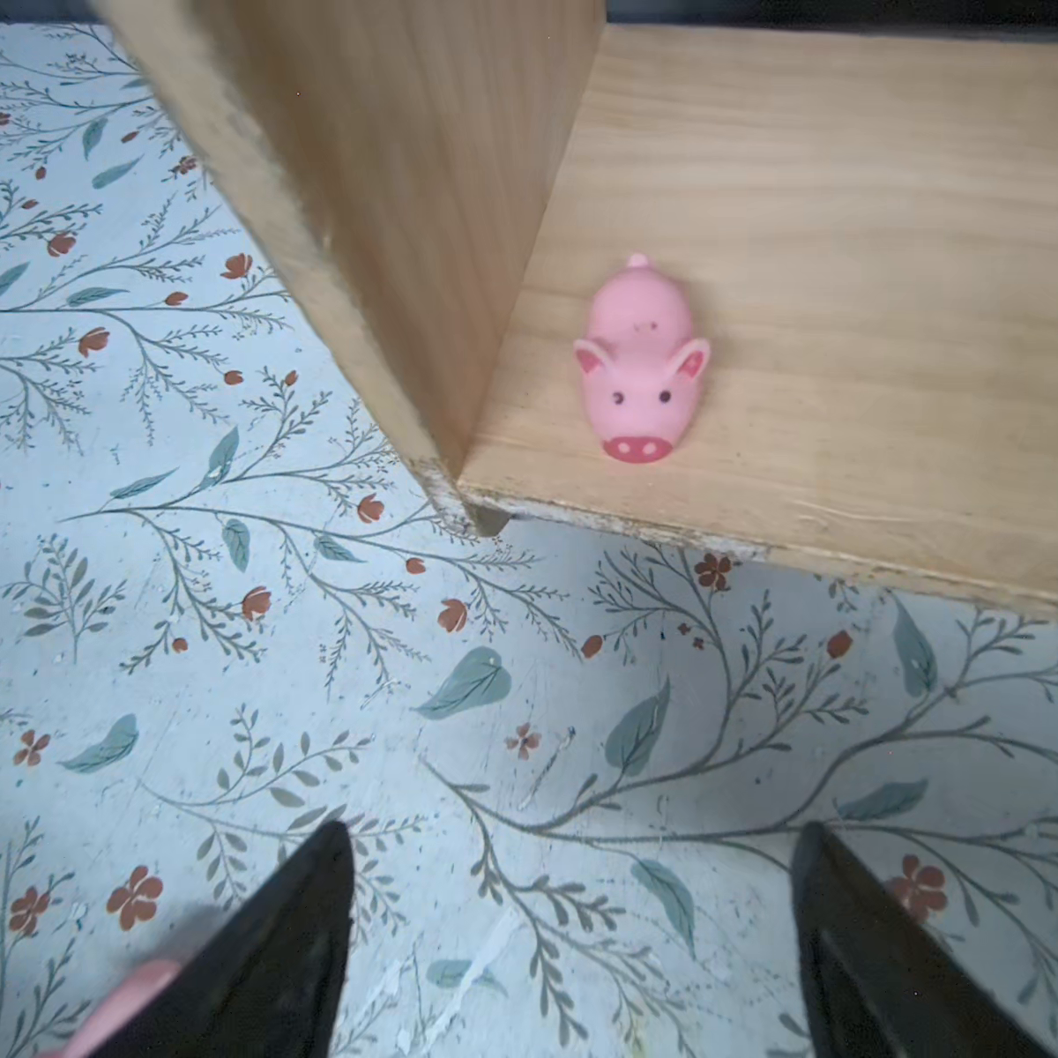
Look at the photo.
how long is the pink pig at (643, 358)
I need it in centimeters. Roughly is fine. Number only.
4

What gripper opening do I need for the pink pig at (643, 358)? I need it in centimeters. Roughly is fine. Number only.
3

